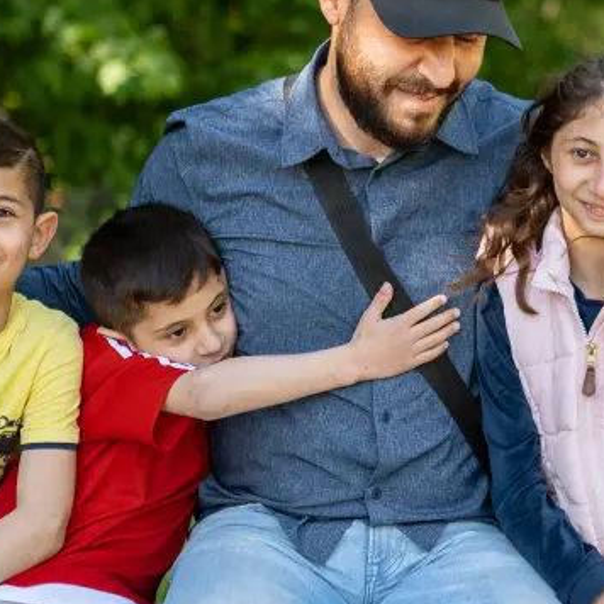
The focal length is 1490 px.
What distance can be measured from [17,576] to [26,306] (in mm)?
556

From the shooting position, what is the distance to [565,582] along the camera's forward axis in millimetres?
2765

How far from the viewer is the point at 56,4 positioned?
6.64 m

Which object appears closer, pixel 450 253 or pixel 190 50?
pixel 450 253

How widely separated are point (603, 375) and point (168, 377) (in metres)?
0.85

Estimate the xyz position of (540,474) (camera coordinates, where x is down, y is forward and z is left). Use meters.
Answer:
(0.34, 2.91, -0.47)

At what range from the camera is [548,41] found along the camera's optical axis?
8.22m

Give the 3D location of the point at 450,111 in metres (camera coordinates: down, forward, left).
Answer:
(-0.41, 3.18, -0.32)

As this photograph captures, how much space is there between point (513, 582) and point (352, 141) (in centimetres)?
102

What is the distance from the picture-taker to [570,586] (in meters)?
2.75

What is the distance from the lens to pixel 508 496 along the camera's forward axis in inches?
114

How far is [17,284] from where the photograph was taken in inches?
131

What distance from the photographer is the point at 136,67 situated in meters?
6.47

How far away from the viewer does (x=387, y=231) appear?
3119 millimetres

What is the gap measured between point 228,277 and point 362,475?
529 mm

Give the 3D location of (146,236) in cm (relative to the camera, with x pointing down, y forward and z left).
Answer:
(-13, 308, 32)

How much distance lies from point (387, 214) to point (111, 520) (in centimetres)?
84

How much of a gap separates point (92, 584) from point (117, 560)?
0.28 ft

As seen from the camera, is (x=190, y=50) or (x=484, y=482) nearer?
(x=484, y=482)

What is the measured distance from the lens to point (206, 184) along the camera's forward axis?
325cm

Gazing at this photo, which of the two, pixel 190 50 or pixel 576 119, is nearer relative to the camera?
pixel 576 119
